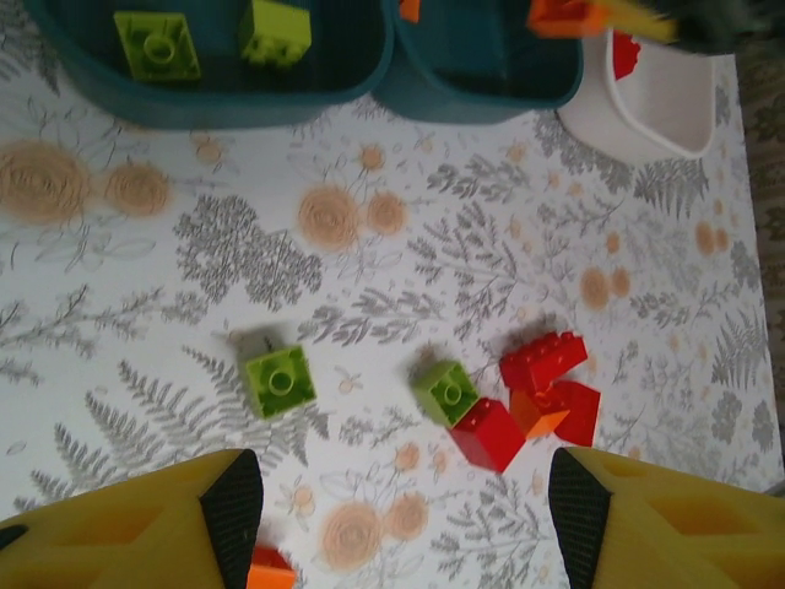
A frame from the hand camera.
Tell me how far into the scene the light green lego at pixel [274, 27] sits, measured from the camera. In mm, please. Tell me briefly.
The depth is 253 millimeters.
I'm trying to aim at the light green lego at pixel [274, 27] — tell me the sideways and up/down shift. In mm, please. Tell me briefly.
Slide 68 millimeters to the left and 90 millimeters up.
